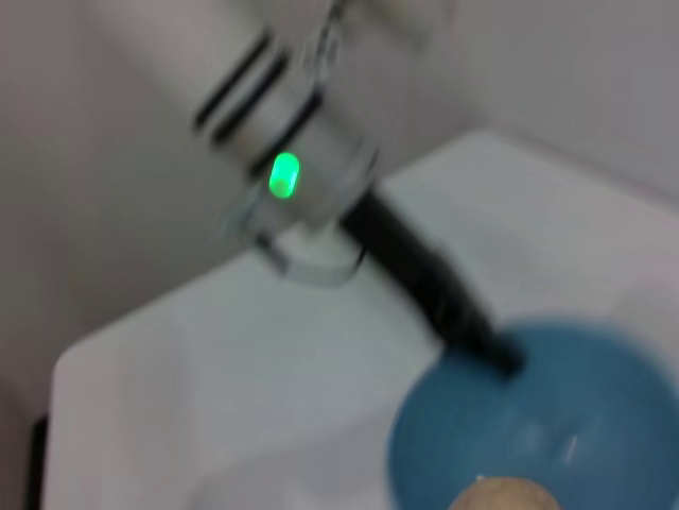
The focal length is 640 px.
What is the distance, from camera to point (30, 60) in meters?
1.086

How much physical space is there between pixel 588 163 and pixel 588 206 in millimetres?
55

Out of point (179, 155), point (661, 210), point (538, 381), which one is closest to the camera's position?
point (538, 381)

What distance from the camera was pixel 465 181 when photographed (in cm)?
78.9

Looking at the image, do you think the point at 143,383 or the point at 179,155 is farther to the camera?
the point at 179,155

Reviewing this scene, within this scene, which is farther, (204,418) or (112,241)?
(112,241)

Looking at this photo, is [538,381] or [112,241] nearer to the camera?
[538,381]

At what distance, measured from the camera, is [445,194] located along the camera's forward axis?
77.9 centimetres

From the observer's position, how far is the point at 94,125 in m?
1.172

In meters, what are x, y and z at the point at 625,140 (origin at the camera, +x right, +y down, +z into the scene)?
(0.267, -0.111, 0.622)

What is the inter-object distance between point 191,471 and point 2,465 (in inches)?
49.29

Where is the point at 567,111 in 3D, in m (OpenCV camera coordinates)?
(0.229, -0.151, 0.674)

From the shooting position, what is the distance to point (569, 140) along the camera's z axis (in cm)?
69.4

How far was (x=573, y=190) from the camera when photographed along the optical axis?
2.265ft

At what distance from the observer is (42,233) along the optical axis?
1301 millimetres

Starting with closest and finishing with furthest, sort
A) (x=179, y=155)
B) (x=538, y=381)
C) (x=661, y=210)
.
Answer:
(x=538, y=381), (x=661, y=210), (x=179, y=155)

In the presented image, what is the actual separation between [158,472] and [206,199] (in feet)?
2.614

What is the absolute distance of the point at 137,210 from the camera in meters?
1.289

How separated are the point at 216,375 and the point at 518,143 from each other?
45.3 cm

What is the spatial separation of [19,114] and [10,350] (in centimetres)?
61.7

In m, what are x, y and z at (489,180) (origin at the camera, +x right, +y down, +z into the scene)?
(0.171, -0.091, 0.770)

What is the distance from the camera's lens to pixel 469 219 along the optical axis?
71.4 centimetres

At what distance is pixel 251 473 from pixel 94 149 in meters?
0.876
